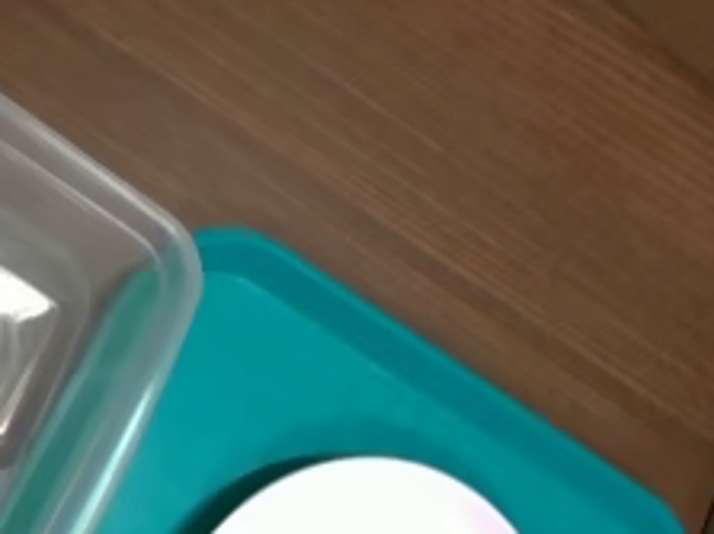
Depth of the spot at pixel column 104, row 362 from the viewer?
~36 centimeters

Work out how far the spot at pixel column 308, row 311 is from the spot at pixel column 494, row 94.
~14 centimeters

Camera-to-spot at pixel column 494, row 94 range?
~50 centimeters

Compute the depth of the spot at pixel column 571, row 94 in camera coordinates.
~52 centimeters

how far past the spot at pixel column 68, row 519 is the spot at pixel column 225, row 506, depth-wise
~13 centimeters

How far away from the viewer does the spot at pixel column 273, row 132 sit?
~44 centimeters

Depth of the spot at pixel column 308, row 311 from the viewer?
~42 centimeters

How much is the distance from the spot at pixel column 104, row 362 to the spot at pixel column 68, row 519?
~9 centimeters

